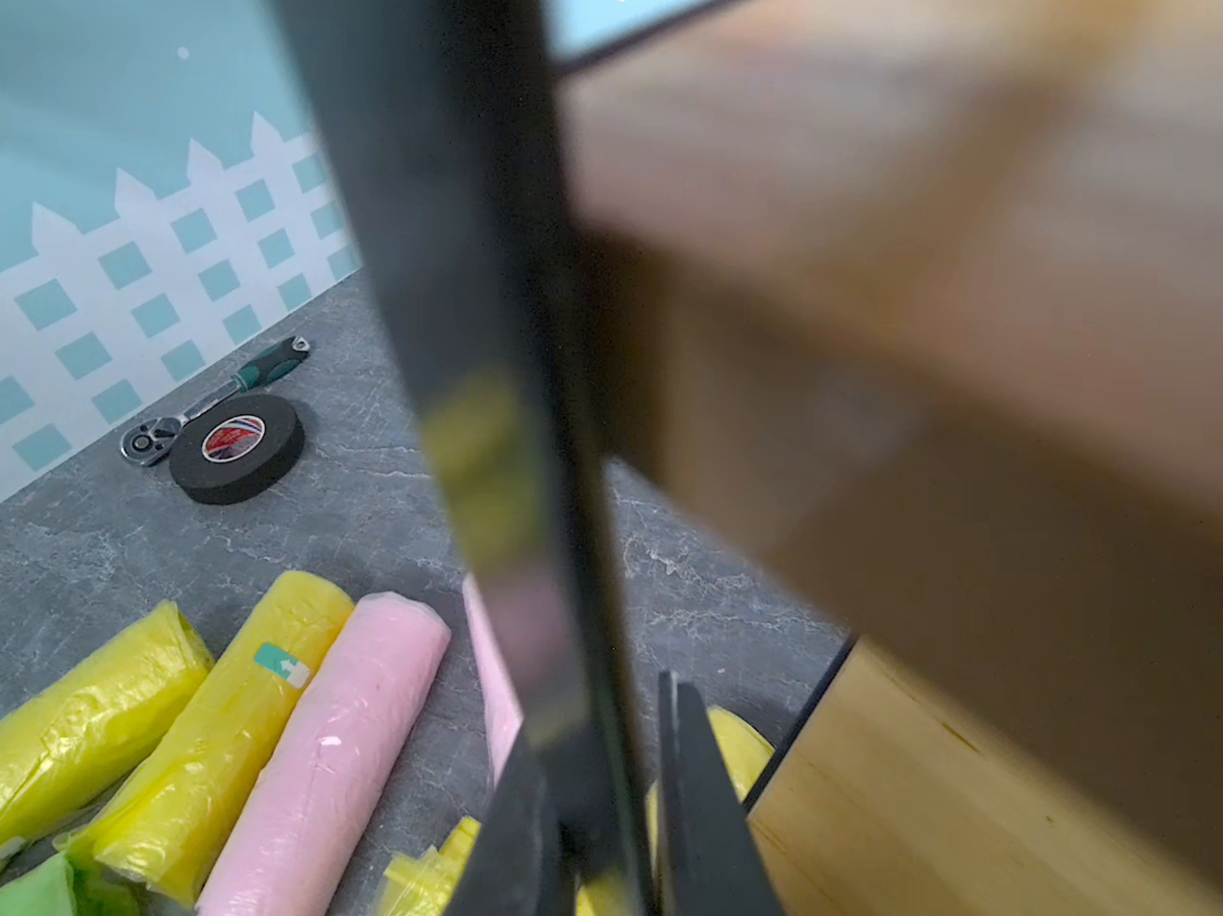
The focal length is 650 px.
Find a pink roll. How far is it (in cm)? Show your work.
Position in the image: (316, 794)
Edges: (272, 757), (374, 806)
Apparent span = sqrt((374 - 272)^2 + (806 - 757)^2) = 113 px
Actual span: about 5.2 cm
Depth = focal length * actual span / apparent span = 650 * 5.2 / 113 = 29.9 cm
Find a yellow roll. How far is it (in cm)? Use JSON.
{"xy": [2, 794], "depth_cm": 29.6}
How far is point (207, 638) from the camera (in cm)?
38.9
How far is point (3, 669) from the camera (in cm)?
38.4
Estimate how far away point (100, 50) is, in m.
0.482
